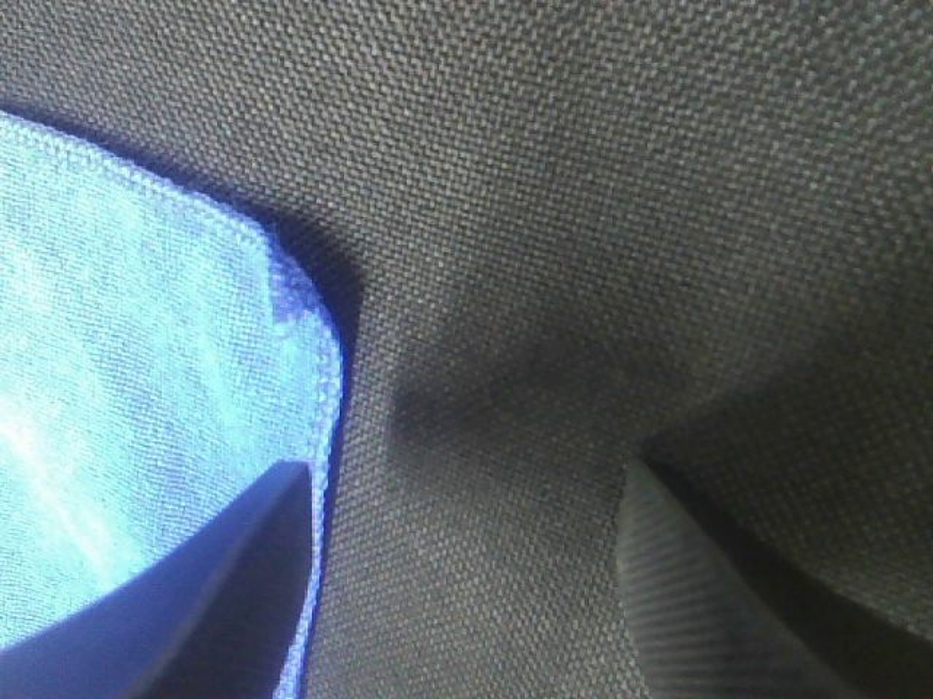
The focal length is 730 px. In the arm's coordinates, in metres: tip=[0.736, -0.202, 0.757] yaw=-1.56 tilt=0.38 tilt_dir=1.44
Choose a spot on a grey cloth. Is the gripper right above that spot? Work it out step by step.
Grey cloth: at (601, 233)
Where the gripper would land: (480, 494)
Error right in the picture ≈ 0.018 m
Error up in the picture ≈ 0.047 m
Picture right, in the arm's axes = (cos(yaw), sin(yaw)) = (cos(-1.56), sin(-1.56)) = (0.011, -1.000)
Picture up, in the arm's axes = (-sin(yaw), cos(yaw)) = (1.000, 0.011)
Move = error right · picture right + error up · picture up = 0.018 · (0.011, -1.000) + 0.047 · (1.000, 0.011) = (0.047, -0.017) m
New position = tip + move = (0.736, -0.202) + (0.047, -0.017) = (0.783, -0.219) m
Distance to move = √(0.047² + (-0.017)²) = 0.050 m
Lined up (within 0.02 m)? 0.050 ≥ 0.02, so no
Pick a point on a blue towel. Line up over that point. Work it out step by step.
Blue towel: at (169, 356)
Where the gripper would land: (480, 494)
Error right in the picture ≈ -0.065 m
Error up in the picture ≈ 0.016 m
Picture right, in the arm's axes = (cos(yaw), sin(yaw)) = (cos(-1.56), sin(-1.56)) = (0.011, -1.000)
Picture up, in the arm's axes = (-sin(yaw), cos(yaw)) = (1.000, 0.011)
Move = error right · picture right + error up · picture up = -0.065 · (0.011, -1.000) + 0.016 · (1.000, 0.011) = (0.015, 0.065) m
New position = tip + move = (0.736, -0.202) + (0.015, 0.065) = (0.751, -0.137) m
Distance to move = √(0.015² + 0.065²) = 0.067 m
Lined up to begin with (within 0.02 m)? 0.067 ≥ 0.02, so no
